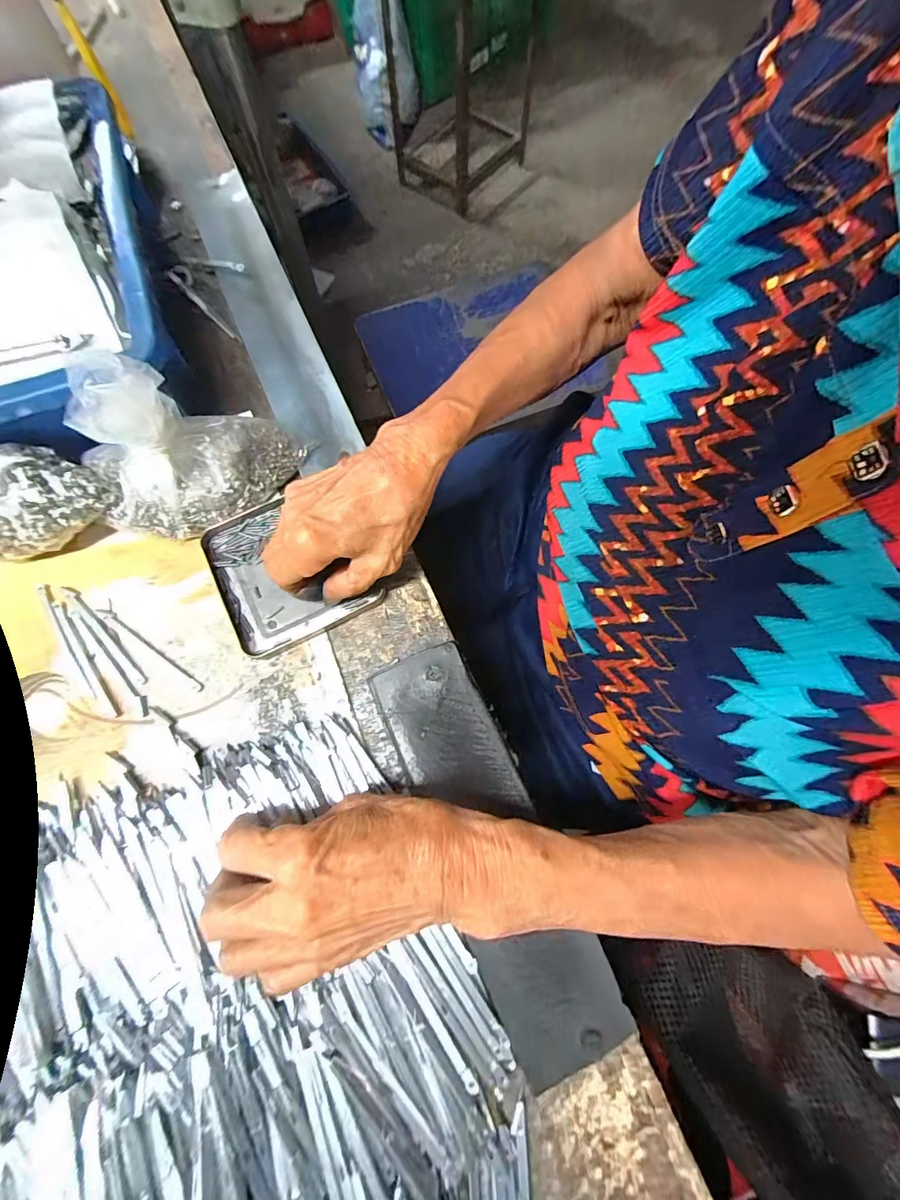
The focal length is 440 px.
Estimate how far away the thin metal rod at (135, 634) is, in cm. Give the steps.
Edges: (96, 609), (198, 691)
True size ≈ 8.4 cm
Apparent size = √((198 - 96)² + (691 - 609)²) = 131 px
Depth = focal length × true size / apparent size = 440 × 8.4 / 131 = 28.2 cm
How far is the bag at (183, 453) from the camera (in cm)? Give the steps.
Edges: (66, 367), (297, 473)
True size ≈ 14.7 cm
Apparent size = √((297 - 66)² + (473 - 367)²) = 254 px
Depth = focal length × true size / apparent size = 440 × 14.7 / 254 = 25.5 cm
